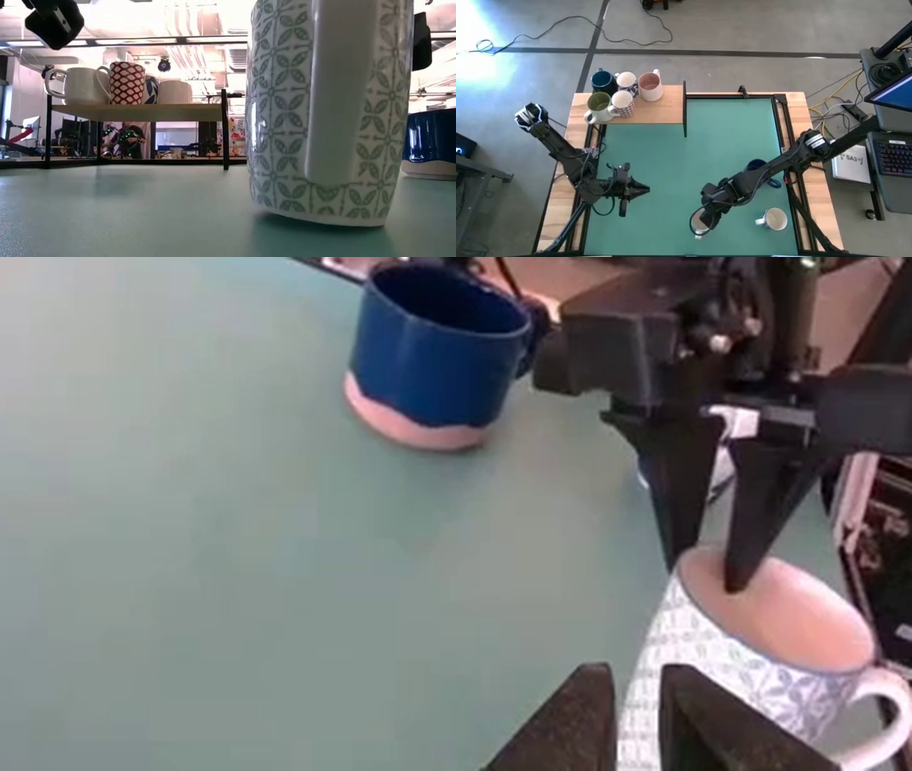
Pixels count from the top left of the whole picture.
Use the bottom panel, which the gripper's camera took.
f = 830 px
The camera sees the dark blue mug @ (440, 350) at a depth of 499 mm.
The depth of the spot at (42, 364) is 503 mm.
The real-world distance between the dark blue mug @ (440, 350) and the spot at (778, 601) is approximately 258 mm.
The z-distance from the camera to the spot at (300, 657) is 374 mm.
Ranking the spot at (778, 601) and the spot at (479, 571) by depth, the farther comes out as the spot at (479, 571).
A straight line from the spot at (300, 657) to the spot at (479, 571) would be 119 mm long.
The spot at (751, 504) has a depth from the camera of 320 mm.
